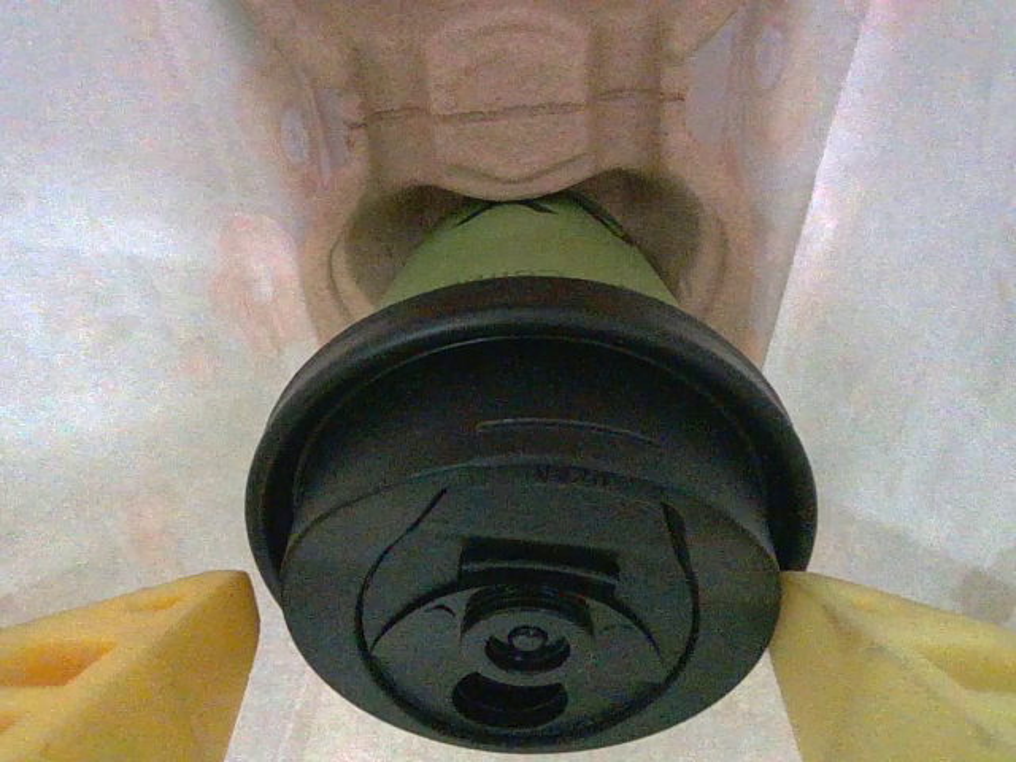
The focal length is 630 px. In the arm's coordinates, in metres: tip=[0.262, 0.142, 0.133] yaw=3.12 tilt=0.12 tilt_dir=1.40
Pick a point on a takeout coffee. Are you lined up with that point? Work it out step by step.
Takeout coffee: pixel (532, 524)
Going straight down, the gripper lands at: (513, 604)
Offset right in the picture ~ 0.002 m
Offset up in the picture ~ 0.021 m
Picture right, in the arm's axes = (cos(yaw), sin(yaw)) = (cos(3.12), sin(3.12)) = (-1.000, 0.022)
Picture up, in the arm's axes = (-sin(yaw), cos(yaw)) = (-0.022, -1.000)
Move = offset right * picture right + offset up * picture up = 0.002 * (-1.000, 0.022) + 0.021 * (-0.022, -1.000) = (-0.002, -0.021) m
Goal = tip + move = (0.262, 0.142) + (-0.002, -0.021) = (0.260, 0.121) m
Distance to move = sqrt((-0.002)**2 + (-0.021)**2) = 0.021 m
Lined up (within 0.02 m)? 0.021 >= 0.02, so no
